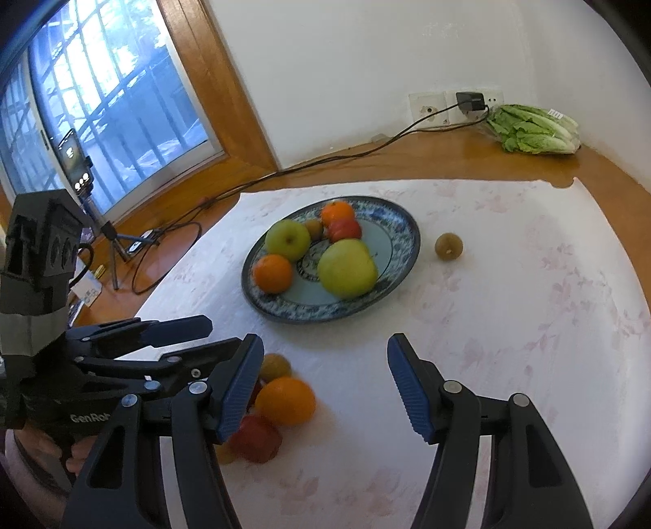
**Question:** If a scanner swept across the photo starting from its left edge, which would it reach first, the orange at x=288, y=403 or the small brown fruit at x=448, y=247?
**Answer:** the orange

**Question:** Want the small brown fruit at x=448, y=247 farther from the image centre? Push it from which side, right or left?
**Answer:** left

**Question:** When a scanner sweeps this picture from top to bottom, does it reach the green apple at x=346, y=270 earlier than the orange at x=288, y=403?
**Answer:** yes

